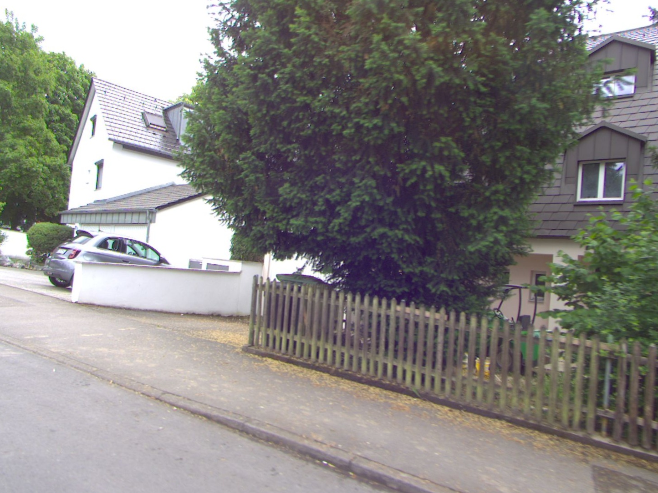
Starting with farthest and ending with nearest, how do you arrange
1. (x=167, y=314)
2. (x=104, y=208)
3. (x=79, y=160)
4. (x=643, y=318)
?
(x=79, y=160) → (x=104, y=208) → (x=167, y=314) → (x=643, y=318)

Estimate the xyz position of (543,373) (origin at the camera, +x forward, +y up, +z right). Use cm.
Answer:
(1047, -285, 500)

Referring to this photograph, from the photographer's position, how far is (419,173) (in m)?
4.78

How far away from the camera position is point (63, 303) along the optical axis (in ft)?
28.0

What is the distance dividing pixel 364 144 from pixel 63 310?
621cm

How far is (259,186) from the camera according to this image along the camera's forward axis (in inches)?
231

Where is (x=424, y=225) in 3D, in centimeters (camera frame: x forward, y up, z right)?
(613, 27, 130)

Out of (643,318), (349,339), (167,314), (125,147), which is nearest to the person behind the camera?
(643,318)

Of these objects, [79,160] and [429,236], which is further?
[79,160]

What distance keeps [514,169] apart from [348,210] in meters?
1.93

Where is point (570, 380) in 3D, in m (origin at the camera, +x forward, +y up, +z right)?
(9.97, -2.88, 5.39)

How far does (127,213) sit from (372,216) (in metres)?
12.2

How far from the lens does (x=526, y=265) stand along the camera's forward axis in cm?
1334

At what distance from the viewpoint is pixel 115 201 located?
1952 centimetres

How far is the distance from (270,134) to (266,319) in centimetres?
237

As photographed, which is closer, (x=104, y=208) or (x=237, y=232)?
(x=237, y=232)

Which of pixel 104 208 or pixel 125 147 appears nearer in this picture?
pixel 104 208

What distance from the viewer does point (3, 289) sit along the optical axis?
906 cm

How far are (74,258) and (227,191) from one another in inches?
224

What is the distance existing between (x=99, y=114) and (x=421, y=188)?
2138 centimetres

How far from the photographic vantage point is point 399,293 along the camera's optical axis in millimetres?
6389

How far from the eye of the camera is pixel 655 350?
417cm

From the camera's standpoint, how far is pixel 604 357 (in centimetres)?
430
